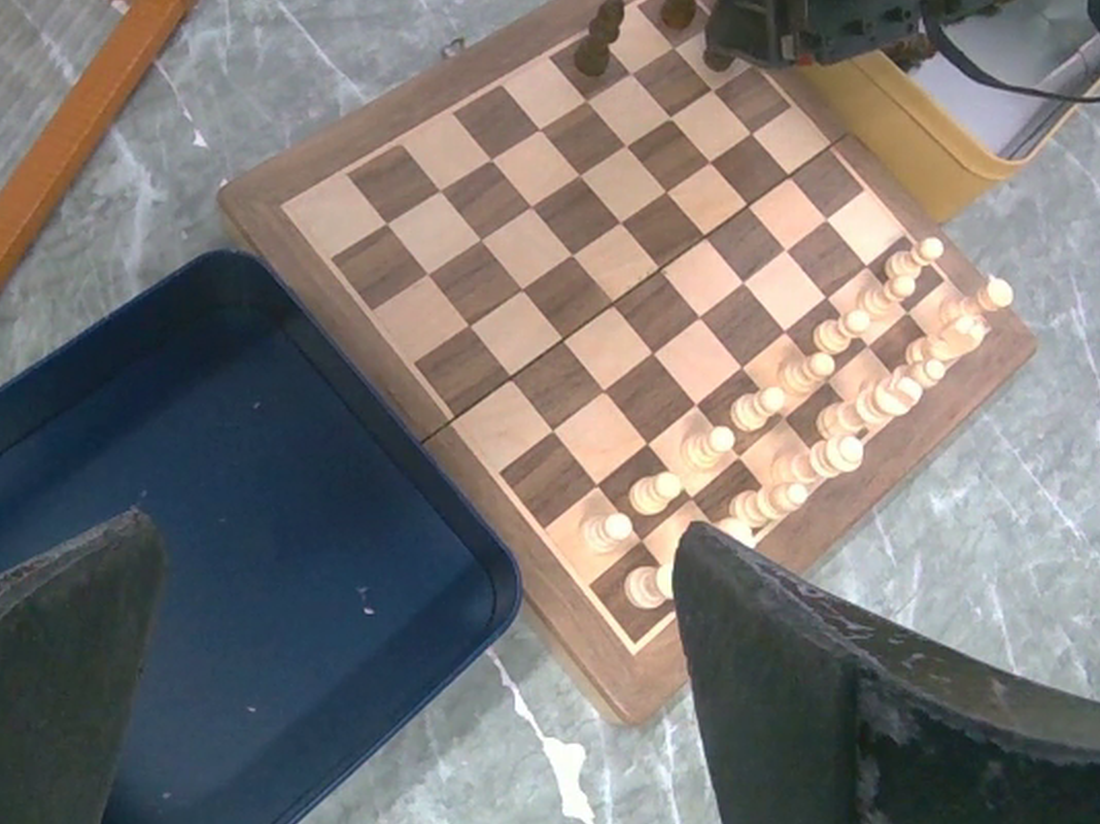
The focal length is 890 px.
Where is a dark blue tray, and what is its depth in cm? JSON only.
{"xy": [200, 419], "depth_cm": 38.2}
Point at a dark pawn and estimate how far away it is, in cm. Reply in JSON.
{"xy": [608, 23], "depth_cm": 41.1}
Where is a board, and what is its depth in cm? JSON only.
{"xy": [571, 244], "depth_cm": 41.0}
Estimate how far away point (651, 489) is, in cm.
37.5
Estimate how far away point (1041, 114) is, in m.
0.502
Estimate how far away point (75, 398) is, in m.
0.370
